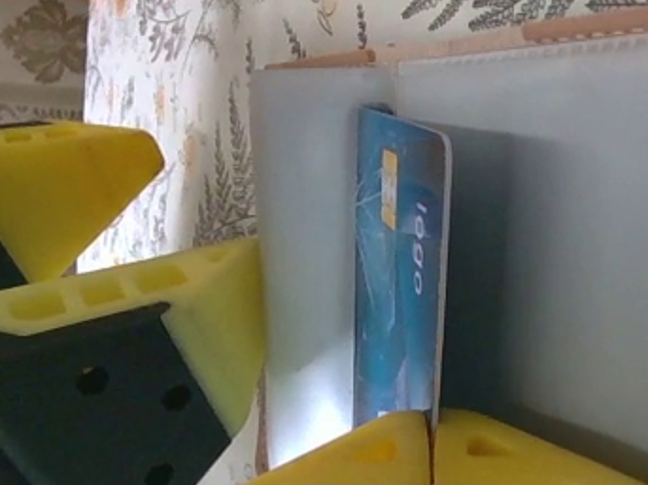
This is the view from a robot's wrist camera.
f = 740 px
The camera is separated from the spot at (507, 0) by 104 mm.
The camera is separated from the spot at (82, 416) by 145 mm.
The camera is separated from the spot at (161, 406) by 152 mm.
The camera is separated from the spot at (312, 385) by 155 mm.
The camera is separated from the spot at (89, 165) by 250 mm.
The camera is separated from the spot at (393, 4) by 136 mm.
